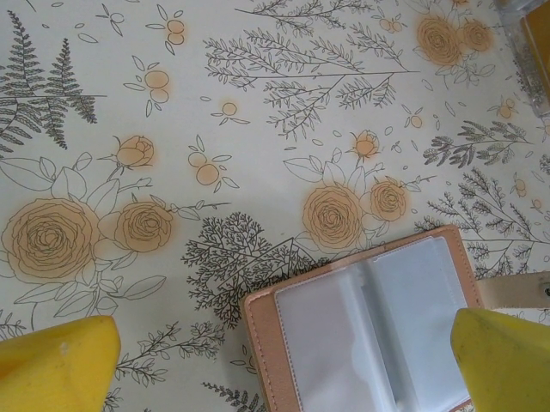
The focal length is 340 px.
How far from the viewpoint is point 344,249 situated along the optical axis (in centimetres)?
20.0

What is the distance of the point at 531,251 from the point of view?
244 mm

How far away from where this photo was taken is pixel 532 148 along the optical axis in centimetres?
26.6

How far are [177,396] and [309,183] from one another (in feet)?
0.43

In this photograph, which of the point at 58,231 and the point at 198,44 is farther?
the point at 198,44

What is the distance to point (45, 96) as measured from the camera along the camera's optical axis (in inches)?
6.64

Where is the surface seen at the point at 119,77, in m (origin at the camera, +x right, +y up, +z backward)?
(-0.086, 0.070, -0.181)

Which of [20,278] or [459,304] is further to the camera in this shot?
[459,304]

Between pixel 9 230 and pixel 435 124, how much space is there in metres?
0.26

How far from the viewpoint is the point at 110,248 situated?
164 mm

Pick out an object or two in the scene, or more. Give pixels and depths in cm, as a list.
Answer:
- card holder [369, 335]: 18.7 cm

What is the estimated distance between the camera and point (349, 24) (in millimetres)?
236

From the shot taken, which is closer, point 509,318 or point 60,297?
point 509,318

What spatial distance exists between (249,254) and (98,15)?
158 millimetres

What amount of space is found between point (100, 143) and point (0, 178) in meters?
0.05

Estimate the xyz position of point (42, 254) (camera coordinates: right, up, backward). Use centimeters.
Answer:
(-11.0, -2.2, -15.5)

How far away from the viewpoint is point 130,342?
0.16 metres

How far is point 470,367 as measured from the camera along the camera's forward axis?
0.09 metres
